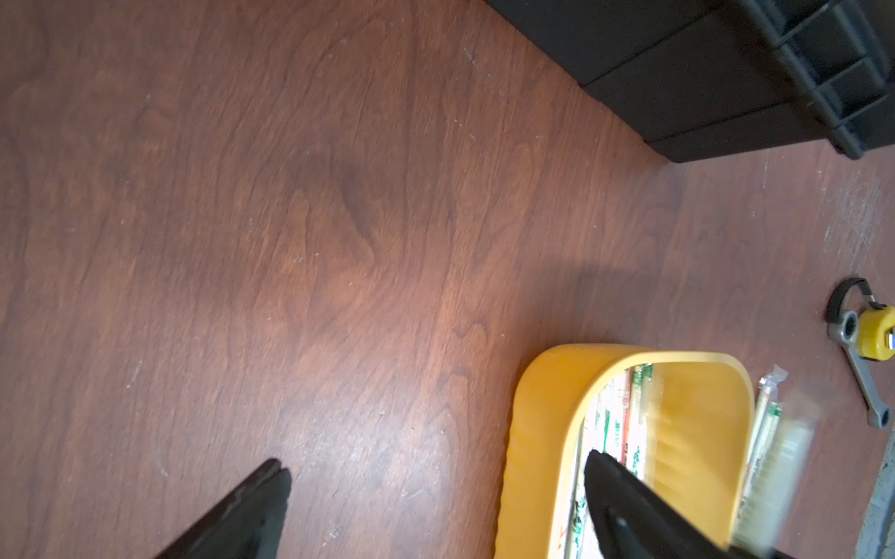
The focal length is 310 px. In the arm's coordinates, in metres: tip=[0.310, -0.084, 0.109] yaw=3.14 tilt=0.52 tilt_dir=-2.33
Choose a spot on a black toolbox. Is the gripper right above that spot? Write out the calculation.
Black toolbox: pixel (722, 76)
Spot straight below the gripper: (381, 360)
Gap right in the picture ≈ 0.161 m
Gap up in the picture ≈ 0.140 m
Picture right, in the arm's axes = (cos(yaw), sin(yaw)) = (cos(3.14), sin(3.14)) = (-1.000, 0.002)
Picture up, in the arm's axes = (-sin(yaw), cos(yaw)) = (-0.002, -1.000)
Move = gap right · picture right + gap up · picture up = 0.161 · (-1.000, 0.002) + 0.140 · (-0.002, -1.000) = (-0.161, -0.140) m
New position = tip + move = (0.310, -0.084) + (-0.161, -0.140) = (0.149, -0.224) m
Distance to move = √((-0.161)² + (-0.140)²) = 0.213 m
Lined up (within 0.02 m)? 0.213 ≥ 0.02, so no
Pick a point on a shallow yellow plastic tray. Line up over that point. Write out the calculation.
Shallow yellow plastic tray: pixel (706, 406)
Spot straight below the gripper: (381, 360)
Gap right in the picture ≈ 0.230 m
Gap up in the picture ≈ -0.049 m
Picture right, in the arm's axes = (cos(yaw), sin(yaw)) = (cos(3.14), sin(3.14)) = (-1.000, 0.002)
Picture up, in the arm's axes = (-sin(yaw), cos(yaw)) = (-0.002, -1.000)
Move = gap right · picture right + gap up · picture up = 0.230 · (-1.000, 0.002) + (-0.049) · (-0.002, -1.000) = (-0.230, 0.049) m
New position = tip + move = (0.310, -0.084) + (-0.230, 0.049) = (0.080, -0.035) m
Distance to move = √((-0.230)² + 0.049²) = 0.235 m
Lined up before moving (within 0.02 m)? 0.235 ≥ 0.02, so no
